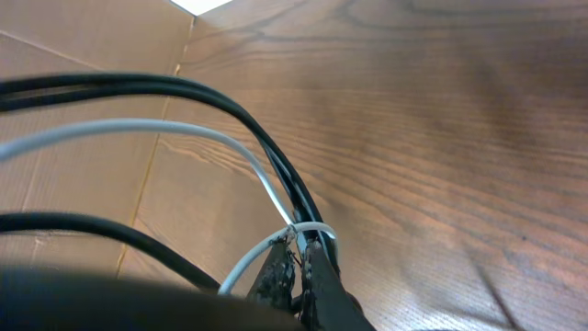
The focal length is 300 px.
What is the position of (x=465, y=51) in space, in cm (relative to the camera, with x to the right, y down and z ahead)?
(16.0, -10.3, 27.2)

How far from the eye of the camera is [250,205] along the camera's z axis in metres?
0.443

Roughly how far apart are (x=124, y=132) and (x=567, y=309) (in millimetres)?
809

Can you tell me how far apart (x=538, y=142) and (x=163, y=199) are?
0.649 m

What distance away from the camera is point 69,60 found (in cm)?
63.1

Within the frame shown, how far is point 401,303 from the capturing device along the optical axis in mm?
264

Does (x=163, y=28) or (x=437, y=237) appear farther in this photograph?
(x=163, y=28)

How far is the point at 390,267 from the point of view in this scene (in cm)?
27.8

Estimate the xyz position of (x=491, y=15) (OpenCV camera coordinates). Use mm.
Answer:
(179, -132, 263)

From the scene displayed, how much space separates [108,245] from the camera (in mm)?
742

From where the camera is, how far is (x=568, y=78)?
217 millimetres

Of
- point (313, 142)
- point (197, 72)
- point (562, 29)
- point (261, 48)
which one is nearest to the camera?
point (562, 29)

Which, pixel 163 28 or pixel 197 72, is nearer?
pixel 197 72

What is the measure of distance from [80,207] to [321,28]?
2.181 ft

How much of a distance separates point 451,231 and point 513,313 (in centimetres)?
6.7

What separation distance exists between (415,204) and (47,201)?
75.0 centimetres

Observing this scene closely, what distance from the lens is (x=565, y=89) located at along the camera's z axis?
21.6cm

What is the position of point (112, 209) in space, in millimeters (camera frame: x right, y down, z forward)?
(-443, 112, 734)

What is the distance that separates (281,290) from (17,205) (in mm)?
793

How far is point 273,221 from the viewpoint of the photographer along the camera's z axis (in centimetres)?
40.2

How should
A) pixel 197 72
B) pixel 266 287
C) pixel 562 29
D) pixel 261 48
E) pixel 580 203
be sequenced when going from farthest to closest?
pixel 197 72, pixel 261 48, pixel 562 29, pixel 580 203, pixel 266 287

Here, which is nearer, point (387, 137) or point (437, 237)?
point (437, 237)

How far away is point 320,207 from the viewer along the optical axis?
1.151 ft
